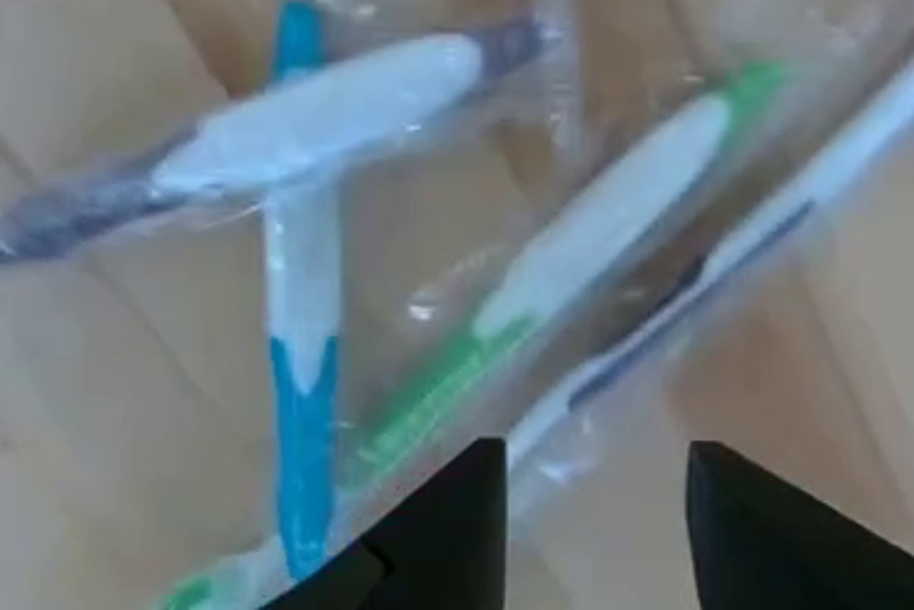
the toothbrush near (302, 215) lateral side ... left
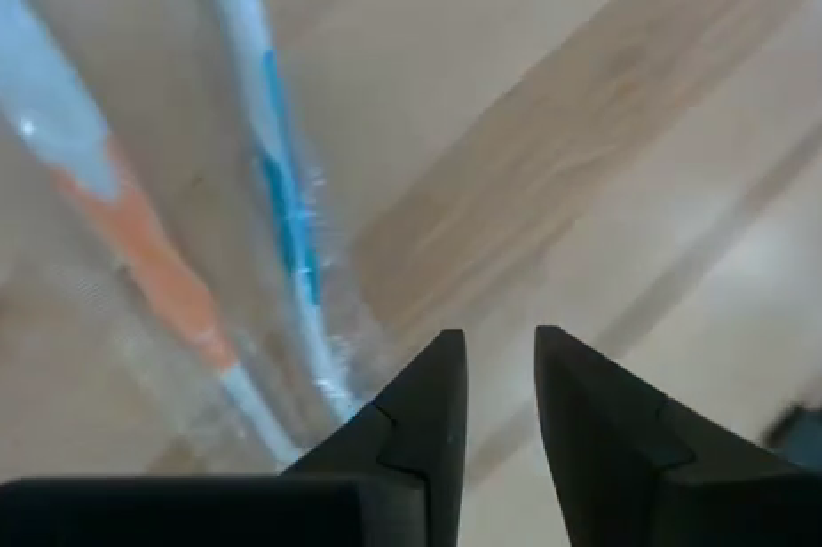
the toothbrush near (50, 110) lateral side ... left
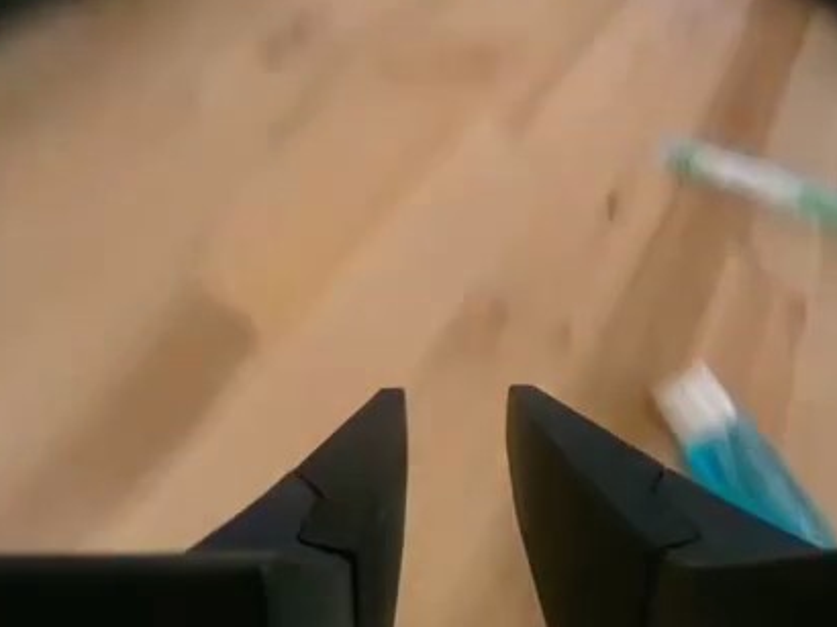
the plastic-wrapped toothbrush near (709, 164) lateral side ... right
